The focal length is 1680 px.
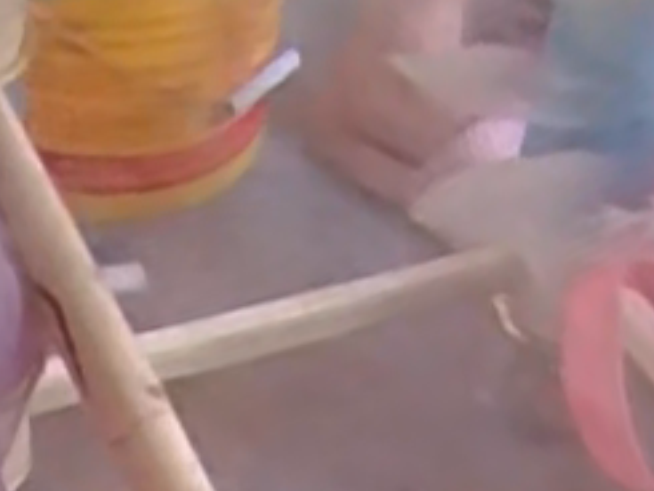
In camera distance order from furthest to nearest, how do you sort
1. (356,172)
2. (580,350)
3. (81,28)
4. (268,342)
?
(356,172), (81,28), (268,342), (580,350)

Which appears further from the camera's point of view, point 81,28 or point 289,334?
point 81,28

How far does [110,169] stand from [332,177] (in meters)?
0.150

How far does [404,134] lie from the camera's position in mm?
1097

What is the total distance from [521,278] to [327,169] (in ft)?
0.782

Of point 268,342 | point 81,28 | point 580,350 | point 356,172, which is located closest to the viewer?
point 580,350

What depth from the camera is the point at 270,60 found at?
106.6 cm

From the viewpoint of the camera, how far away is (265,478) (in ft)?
2.728

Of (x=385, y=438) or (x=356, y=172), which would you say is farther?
(x=356, y=172)

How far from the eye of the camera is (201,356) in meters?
0.811

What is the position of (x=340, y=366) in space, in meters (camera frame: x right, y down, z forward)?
(0.007, 0.062, 0.857)

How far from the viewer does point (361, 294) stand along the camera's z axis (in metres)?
0.861

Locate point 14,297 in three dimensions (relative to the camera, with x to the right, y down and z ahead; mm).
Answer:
(-96, 16, 512)

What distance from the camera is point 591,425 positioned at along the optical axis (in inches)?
28.05

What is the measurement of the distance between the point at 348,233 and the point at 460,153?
90mm

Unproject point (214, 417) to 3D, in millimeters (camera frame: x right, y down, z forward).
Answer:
(-55, 84, 816)

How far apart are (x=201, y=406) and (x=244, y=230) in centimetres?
27.9

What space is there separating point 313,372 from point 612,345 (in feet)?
0.630

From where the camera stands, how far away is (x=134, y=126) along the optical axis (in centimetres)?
101.0

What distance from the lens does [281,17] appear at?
105.3 centimetres

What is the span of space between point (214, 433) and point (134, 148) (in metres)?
0.268

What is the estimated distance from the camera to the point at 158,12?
98.4 cm
